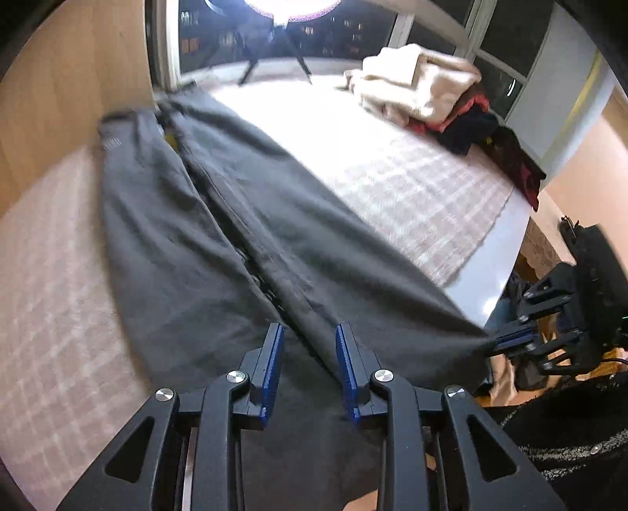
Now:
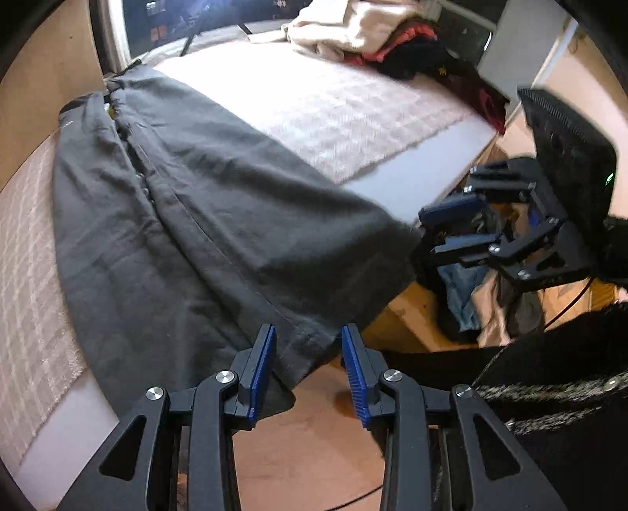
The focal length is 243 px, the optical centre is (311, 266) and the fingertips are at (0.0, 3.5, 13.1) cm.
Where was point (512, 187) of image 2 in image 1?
[552, 305]
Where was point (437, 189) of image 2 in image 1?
[498, 289]
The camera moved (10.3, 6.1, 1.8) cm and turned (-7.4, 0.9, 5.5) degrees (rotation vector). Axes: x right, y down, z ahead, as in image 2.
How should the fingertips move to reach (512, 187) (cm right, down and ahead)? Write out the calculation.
Same point in image 1: (552, 305)
Lens distortion: too large to triangulate
Estimated depth: about 14.7 cm
Right of the camera: about 17.3 cm
Down from the camera: about -6.8 cm
Offset = (right, down, depth) - fingertips = (17.3, -6.8, 14.7) - (0.0, 3.5, 13.1) = (17.3, -10.3, 1.6) cm
Would the fingertips close on that exact spot? no
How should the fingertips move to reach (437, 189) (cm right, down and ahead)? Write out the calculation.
Same point in image 1: (498, 289)
Lens distortion: too large to triangulate
Estimated depth: about 23.6 cm
Right of the camera: about 14.1 cm
Down from the camera: about -8.6 cm
Offset = (right, down, depth) - fingertips = (14.1, -8.6, 23.6) - (0.0, 3.5, 13.1) = (14.1, -12.1, 10.5) cm
Would the fingertips close on that exact spot? no
